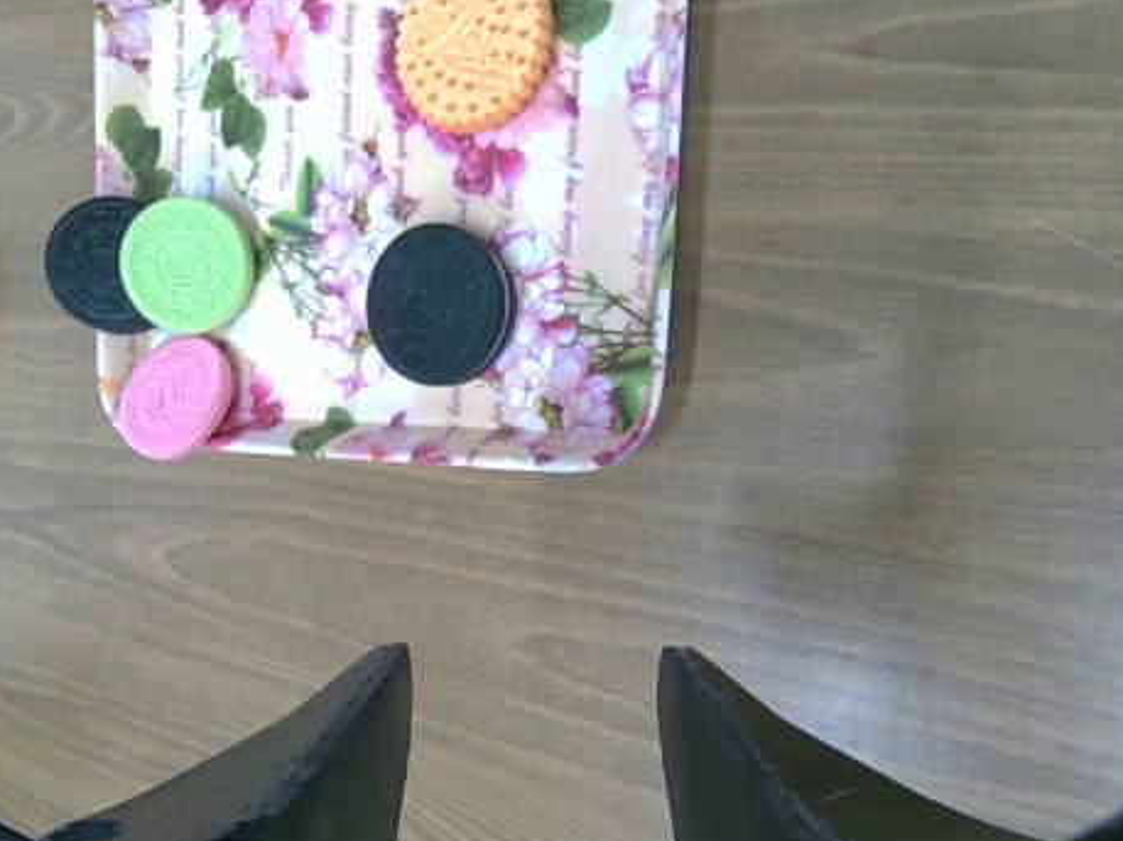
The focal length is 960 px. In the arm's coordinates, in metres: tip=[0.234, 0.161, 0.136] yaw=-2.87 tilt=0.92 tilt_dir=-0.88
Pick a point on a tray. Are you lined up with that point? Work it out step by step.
Tray: at (248, 96)
Where the gripper would land, going straight down: (751, 563)
Offset right in the image ≈ -0.166 m
Offset up in the image ≈ 0.148 m
Image right, in the arm's axes = (cos(yaw), sin(yaw)) = (cos(-2.87), sin(-2.87)) = (-0.963, -0.268)
Image up, in the arm's axes = (-sin(yaw), cos(yaw)) = (0.268, -0.963)
Move = offset right × image right + offset up × image up = -0.166 × (-0.963, -0.268) + 0.148 × (0.268, -0.963) = (0.200, -0.098) m
Goal = tip + move = (0.234, 0.161) + (0.200, -0.098) = (0.434, 0.063) m
Length of the move = √(0.200² + (-0.098)²) = 0.223 m
Lined up (within 0.02 m)? 0.223 ≥ 0.02, so no
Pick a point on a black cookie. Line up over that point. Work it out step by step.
Black cookie: at (440, 293)
Where the gripper would land, going straight down: (751, 563)
Offset right in the image ≈ -0.085 m
Offset up in the image ≈ 0.076 m
Image right, in the arm's axes = (cos(yaw), sin(yaw)) = (cos(-2.87), sin(-2.87)) = (-0.963, -0.268)
Image up, in the arm's axes = (-sin(yaw), cos(yaw)) = (0.268, -0.963)
Move = offset right × image right + offset up × image up = -0.085 × (-0.963, -0.268) + 0.076 × (0.268, -0.963) = (0.102, -0.050) m
Goal = tip + move = (0.234, 0.161) + (0.102, -0.050) = (0.336, 0.111) m
Length of the move = √(0.102² + (-0.050)²) = 0.114 m
Lined up before the move (within 0.02 m)? 0.114 ≥ 0.02, so no
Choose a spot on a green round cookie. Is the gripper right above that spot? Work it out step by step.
Green round cookie: at (190, 266)
Where the gripper would land, going straight down: (751, 563)
Offset right in the image ≈ -0.181 m
Offset up in the image ≈ 0.092 m
Image right, in the arm's axes = (cos(yaw), sin(yaw)) = (cos(-2.87), sin(-2.87)) = (-0.963, -0.268)
Image up, in the arm's axes = (-sin(yaw), cos(yaw)) = (0.268, -0.963)
Move = offset right × image right + offset up × image up = -0.181 × (-0.963, -0.268) + 0.092 × (0.268, -0.963) = (0.199, -0.040) m
Goal = tip + move = (0.234, 0.161) + (0.199, -0.040) = (0.433, 0.121) m
Length of the move = √(0.199² + (-0.040)²) = 0.203 m
Lined up (within 0.02 m)? 0.203 ≥ 0.02, so no
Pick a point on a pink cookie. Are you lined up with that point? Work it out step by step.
Pink cookie: at (177, 391)
Where the gripper would land, going straight down: (751, 563)
Offset right in the image ≈ -0.190 m
Offset up in the image ≈ 0.052 m
Image right, in the arm's axes = (cos(yaw), sin(yaw)) = (cos(-2.87), sin(-2.87)) = (-0.963, -0.268)
Image up, in the arm's axes = (-sin(yaw), cos(yaw)) = (0.268, -0.963)
Move = offset right × image right + offset up × image up = -0.190 × (-0.963, -0.268) + 0.052 × (0.268, -0.963) = (0.197, 0.001) m
Goal = tip + move = (0.234, 0.161) + (0.197, 0.001) = (0.431, 0.162) m
Length of the move = √(0.197² + 0.001²) = 0.197 m
Lined up (within 0.02 m)? 0.197 ≥ 0.02, so no
